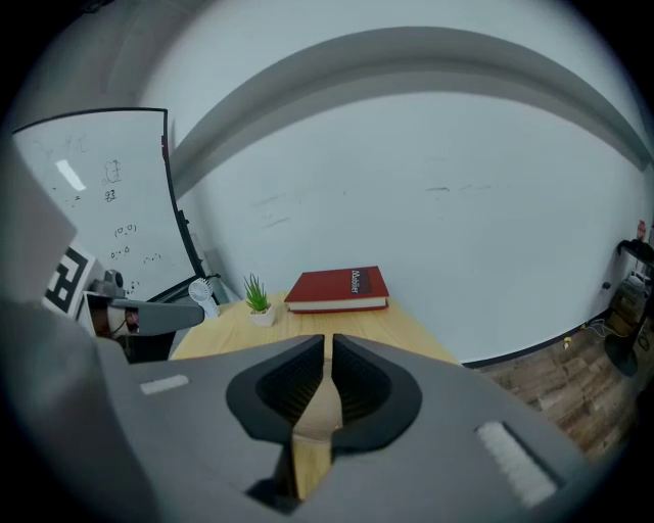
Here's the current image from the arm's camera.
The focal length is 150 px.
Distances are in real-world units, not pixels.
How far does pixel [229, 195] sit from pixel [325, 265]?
22.6 inches

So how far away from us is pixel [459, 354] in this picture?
20.6 inches

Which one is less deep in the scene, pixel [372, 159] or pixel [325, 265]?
Pixel [372, 159]

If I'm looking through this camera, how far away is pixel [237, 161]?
22.2 inches

